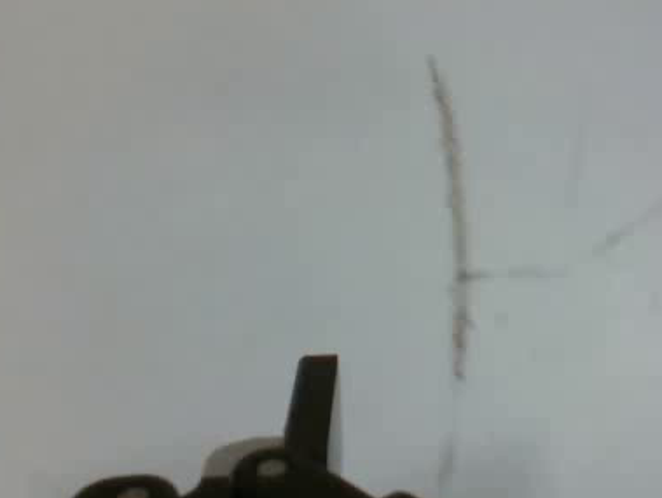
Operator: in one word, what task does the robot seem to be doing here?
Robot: unclear
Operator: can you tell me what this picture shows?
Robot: a dark gripper part pokes up from the bottom in front of a plain pale surface with some scratch-like marks on it.
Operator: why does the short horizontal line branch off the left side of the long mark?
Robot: it branches off the right side
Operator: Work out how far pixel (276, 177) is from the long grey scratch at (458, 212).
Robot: About 2.2 inches
